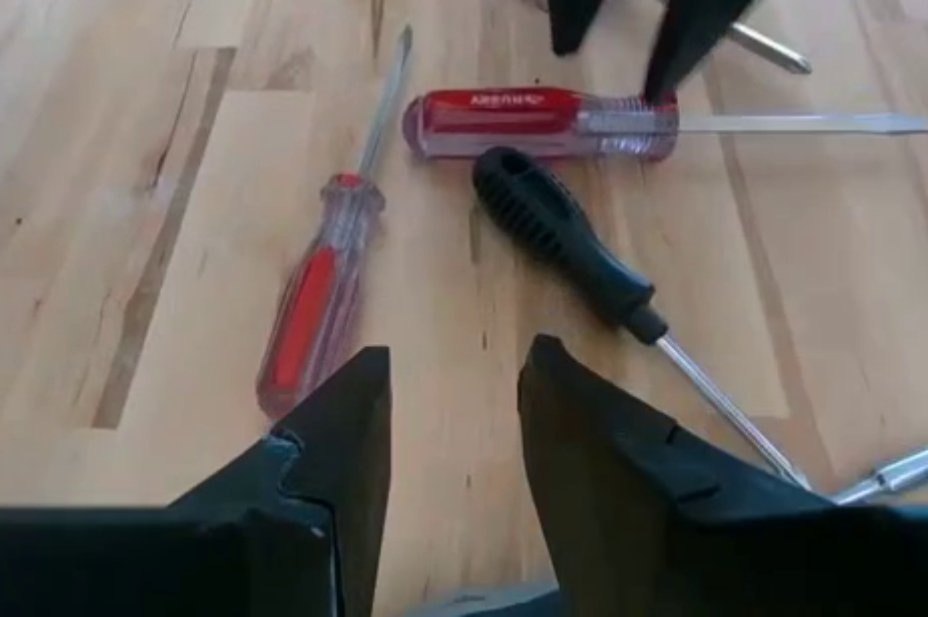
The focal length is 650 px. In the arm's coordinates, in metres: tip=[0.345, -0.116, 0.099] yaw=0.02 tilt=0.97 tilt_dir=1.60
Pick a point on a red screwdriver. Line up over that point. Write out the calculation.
Red screwdriver: pixel (305, 351)
Going straight down, the gripper lands at: (433, 535)
Offset right in the image ≈ -0.040 m
Offset up in the image ≈ 0.052 m
Image right, in the arm's axes = (cos(yaw), sin(yaw)) = (cos(0.02), sin(0.02)) = (1.000, 0.020)
Image up, in the arm's axes = (-sin(yaw), cos(yaw)) = (-0.020, 1.000)
Move = offset right × image right + offset up × image up = -0.040 × (1.000, 0.020) + 0.052 × (-0.020, 1.000) = (-0.041, 0.051) m
Goal = tip + move = (0.345, -0.116) + (-0.041, 0.051) = (0.304, -0.065) m
Length of the move = √((-0.041)² + 0.051²) = 0.065 m
Lined up before moving (within 0.02 m)? 0.065 ≥ 0.02, so no
